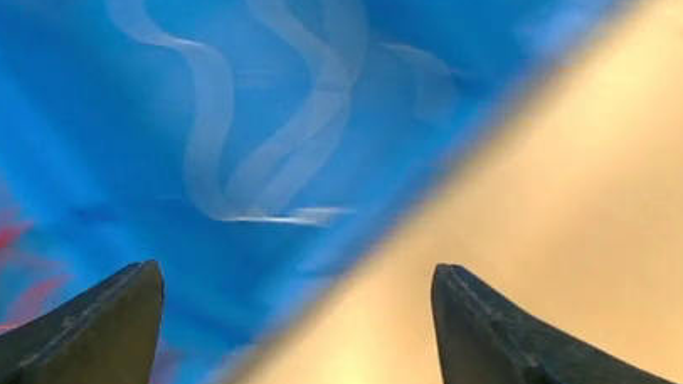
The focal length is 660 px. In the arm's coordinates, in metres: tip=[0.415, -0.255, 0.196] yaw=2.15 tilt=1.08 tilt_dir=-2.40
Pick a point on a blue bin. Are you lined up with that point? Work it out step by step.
Blue bin: at (190, 29)
Spot straight below the gripper: (412, 294)
Offset right in the picture ≈ -0.114 m
Offset up in the picture ≈ 0.143 m
Picture right, in the arm's axes = (cos(yaw), sin(yaw)) = (cos(2.15), sin(2.15)) = (-0.547, 0.837)
Picture up, in the arm's axes = (-sin(yaw), cos(yaw)) = (-0.837, -0.547)
Move = offset right × picture right + offset up × picture up = -0.114 × (-0.547, 0.837) + 0.143 × (-0.837, -0.547) = (-0.057, -0.174) m
Goal = tip + move = (0.415, -0.255) + (-0.057, -0.174) = (0.358, -0.429) m
Distance to move = √((-0.057)² + (-0.174)²) = 0.183 m
Lined up (within 0.02 m)? 0.183 ≥ 0.02, so no
